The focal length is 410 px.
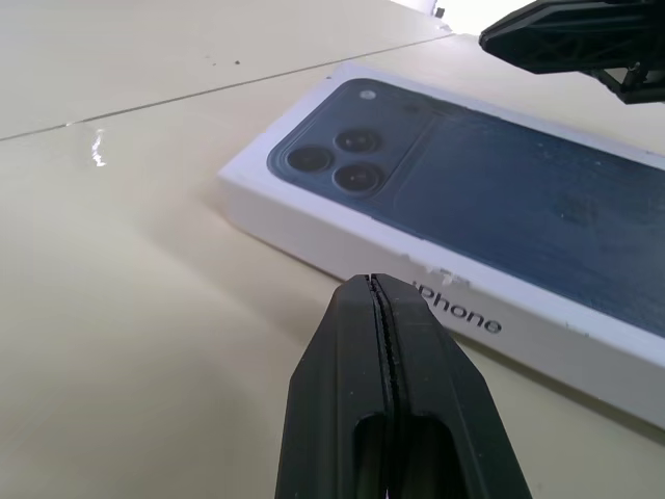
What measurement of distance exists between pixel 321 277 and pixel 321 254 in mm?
11

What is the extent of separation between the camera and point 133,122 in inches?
8.15

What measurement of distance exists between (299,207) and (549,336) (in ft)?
0.269

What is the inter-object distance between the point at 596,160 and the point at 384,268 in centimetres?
10.7

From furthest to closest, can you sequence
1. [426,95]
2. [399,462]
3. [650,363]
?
[426,95], [650,363], [399,462]

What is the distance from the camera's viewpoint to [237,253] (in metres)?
0.149

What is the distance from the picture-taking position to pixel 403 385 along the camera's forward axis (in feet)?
0.200

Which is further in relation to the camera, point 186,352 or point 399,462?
point 186,352

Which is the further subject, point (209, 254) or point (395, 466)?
point (209, 254)

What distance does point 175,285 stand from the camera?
0.441 ft

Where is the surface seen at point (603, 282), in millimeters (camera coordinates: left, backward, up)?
(-78, -117, -9)

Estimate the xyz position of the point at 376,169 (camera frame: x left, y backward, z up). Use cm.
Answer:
(-1.5, -13.6, 2.7)

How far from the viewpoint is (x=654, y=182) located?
0.155 m

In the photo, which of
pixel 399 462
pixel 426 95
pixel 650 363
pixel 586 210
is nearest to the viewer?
pixel 399 462

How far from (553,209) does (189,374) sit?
125 millimetres

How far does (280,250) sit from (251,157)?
0.035 metres

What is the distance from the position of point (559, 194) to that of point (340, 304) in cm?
10.6

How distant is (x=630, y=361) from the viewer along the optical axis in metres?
0.106

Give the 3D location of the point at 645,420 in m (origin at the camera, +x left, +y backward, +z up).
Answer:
(-0.095, -0.122, -0.051)

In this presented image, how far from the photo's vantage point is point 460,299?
117 mm

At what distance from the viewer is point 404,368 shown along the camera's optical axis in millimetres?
63

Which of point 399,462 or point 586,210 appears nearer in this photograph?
point 399,462

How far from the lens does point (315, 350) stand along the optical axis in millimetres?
69
